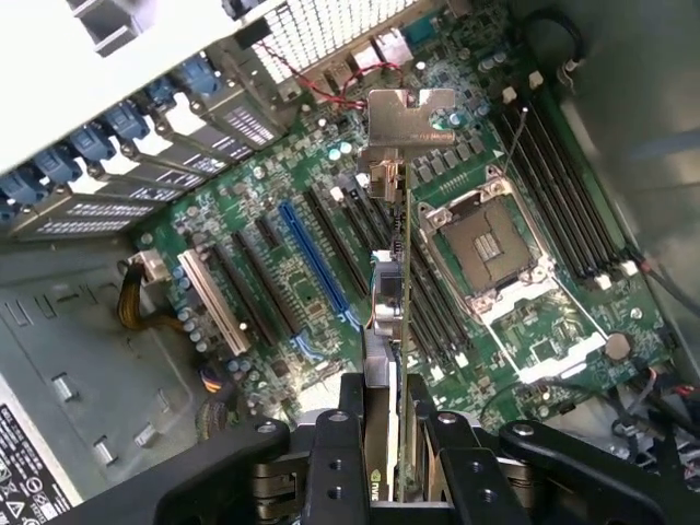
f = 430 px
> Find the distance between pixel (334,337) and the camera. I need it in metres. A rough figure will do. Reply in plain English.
From the lens, pixel (334,337) is about 0.33 metres away.
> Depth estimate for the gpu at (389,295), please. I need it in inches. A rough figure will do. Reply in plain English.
The camera is separated from the gpu at (389,295) by 6 inches.
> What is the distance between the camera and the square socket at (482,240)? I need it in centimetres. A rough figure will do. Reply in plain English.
The range from the camera to the square socket at (482,240) is 31 centimetres.
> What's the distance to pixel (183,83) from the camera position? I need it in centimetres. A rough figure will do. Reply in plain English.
Looking through the camera, pixel (183,83) is about 20 centimetres away.
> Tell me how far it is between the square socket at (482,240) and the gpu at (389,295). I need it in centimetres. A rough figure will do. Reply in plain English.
A straight line from the square socket at (482,240) to the gpu at (389,295) would be 19 centimetres long.
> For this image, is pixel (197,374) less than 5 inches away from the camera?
no
